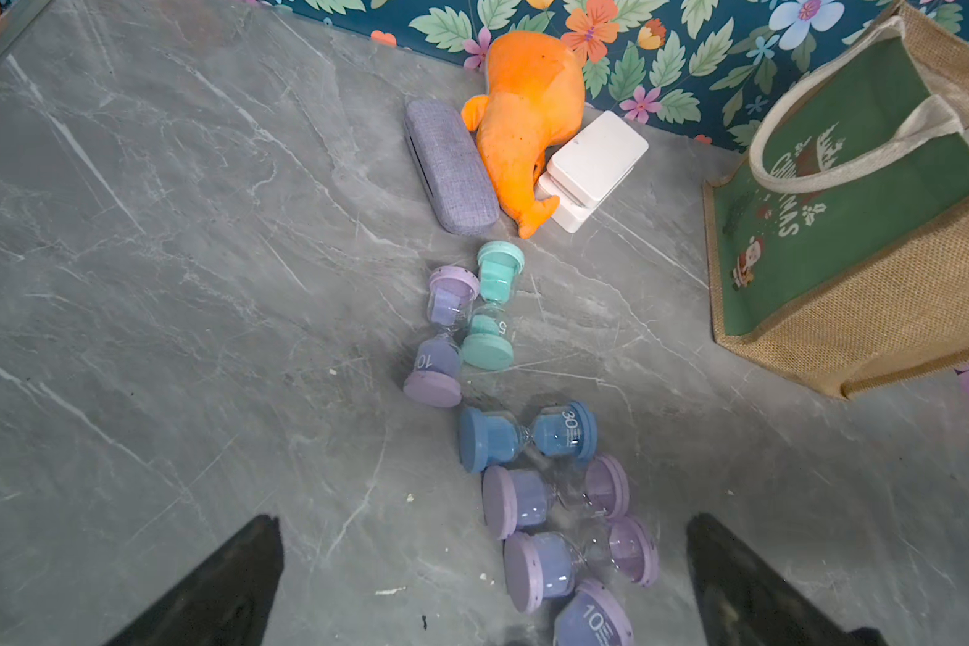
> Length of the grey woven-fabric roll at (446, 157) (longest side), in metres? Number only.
0.152
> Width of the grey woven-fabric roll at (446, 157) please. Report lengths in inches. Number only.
2.4
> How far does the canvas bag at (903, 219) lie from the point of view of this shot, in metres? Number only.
0.307
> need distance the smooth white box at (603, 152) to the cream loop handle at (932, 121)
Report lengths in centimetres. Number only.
24.9
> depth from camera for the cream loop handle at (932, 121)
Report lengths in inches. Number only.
11.4
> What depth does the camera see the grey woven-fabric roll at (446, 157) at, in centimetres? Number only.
39.7
